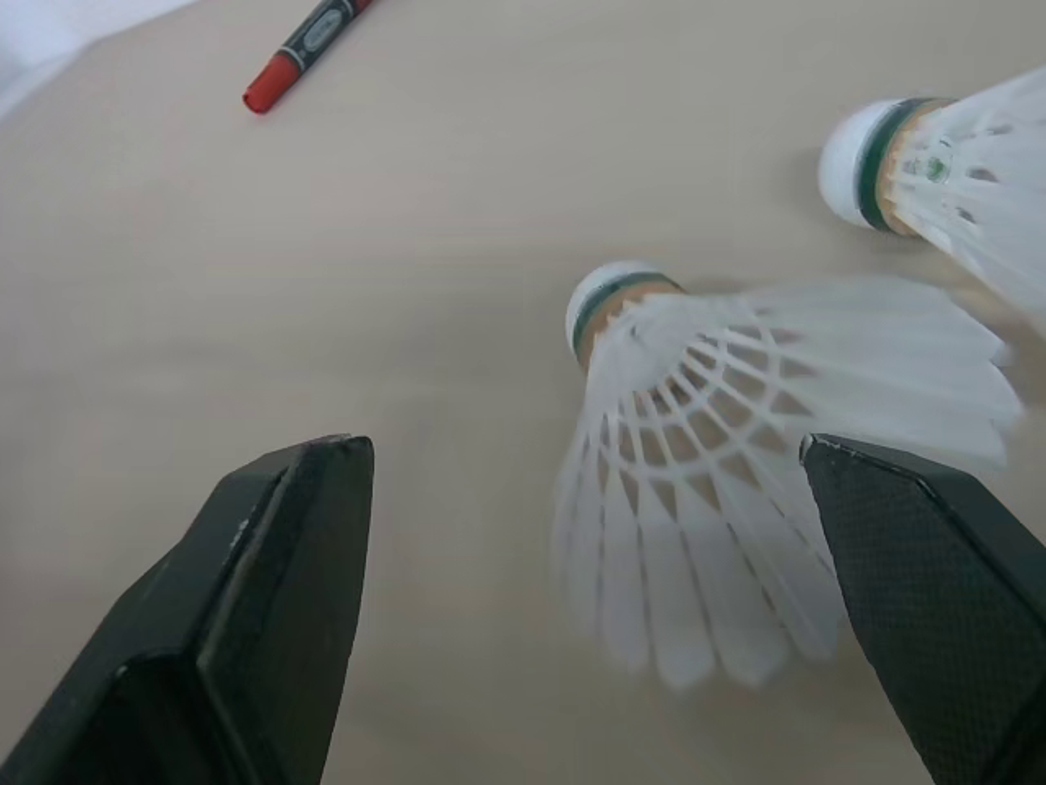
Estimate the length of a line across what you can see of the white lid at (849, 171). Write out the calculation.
Physical size ≈ 2.6 cm
Edge pixels: (838, 215), (866, 107)
Size in the image = √((866 - 838)² + (215 - 107)²) = 112 px
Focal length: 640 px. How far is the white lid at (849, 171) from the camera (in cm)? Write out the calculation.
Depth = focal length · physical size / size in the image = 640 · 2.6 / 112 = 14.9 cm
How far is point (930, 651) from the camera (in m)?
0.07
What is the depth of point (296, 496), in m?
0.07
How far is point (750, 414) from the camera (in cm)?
12.6
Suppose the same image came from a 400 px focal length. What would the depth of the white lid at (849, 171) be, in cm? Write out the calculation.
Depth = focal length · physical size / size in the image = 400 · 2.6 / 112 = 9.3 cm
